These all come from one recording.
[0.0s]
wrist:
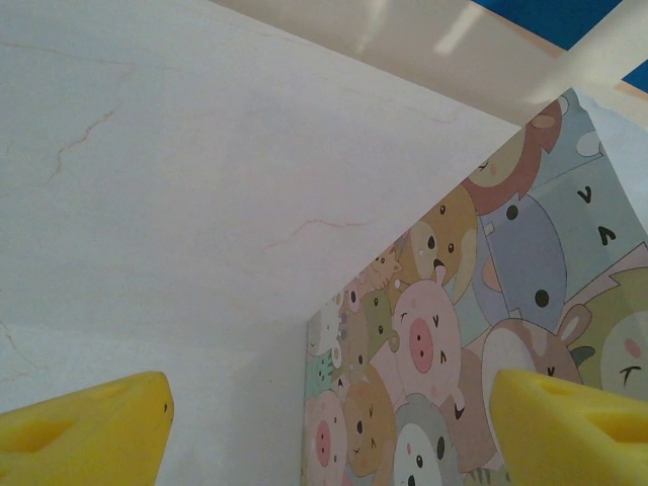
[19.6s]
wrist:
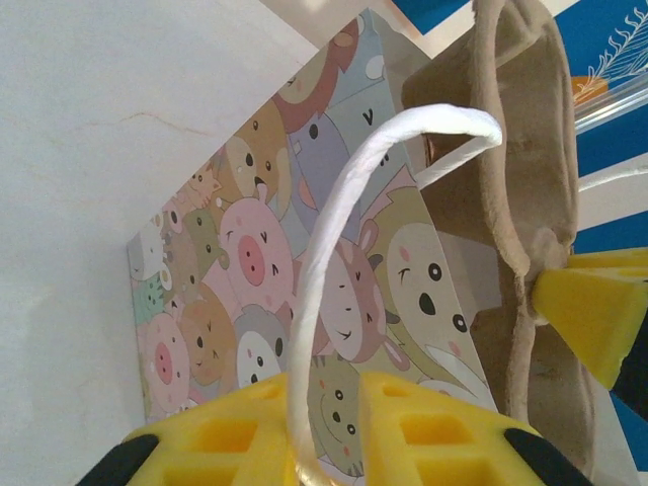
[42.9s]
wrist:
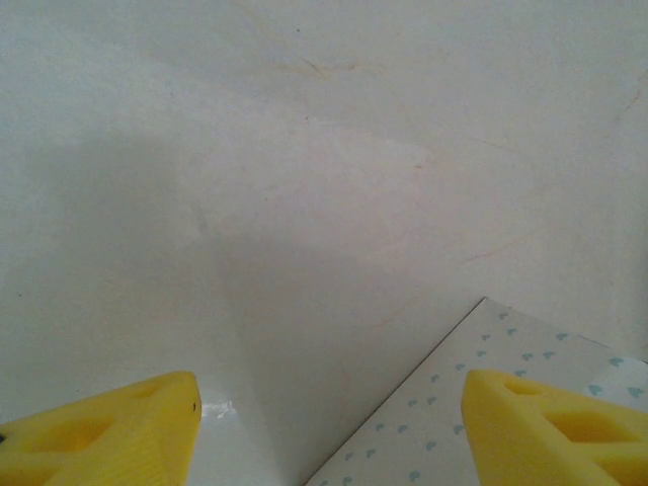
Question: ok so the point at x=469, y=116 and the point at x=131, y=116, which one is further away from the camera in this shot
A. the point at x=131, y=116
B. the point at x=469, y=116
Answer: B

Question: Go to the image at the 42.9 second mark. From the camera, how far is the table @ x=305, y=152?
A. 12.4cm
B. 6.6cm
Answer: A

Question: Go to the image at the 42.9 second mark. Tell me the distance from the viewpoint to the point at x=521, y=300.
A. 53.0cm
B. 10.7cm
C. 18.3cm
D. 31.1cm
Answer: C

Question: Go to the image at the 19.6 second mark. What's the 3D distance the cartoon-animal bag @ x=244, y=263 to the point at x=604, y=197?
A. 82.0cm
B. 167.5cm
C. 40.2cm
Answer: A

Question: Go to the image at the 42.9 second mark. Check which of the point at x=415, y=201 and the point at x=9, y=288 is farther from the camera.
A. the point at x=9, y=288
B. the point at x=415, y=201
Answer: B

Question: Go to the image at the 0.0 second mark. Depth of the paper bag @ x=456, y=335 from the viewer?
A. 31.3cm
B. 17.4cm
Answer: B

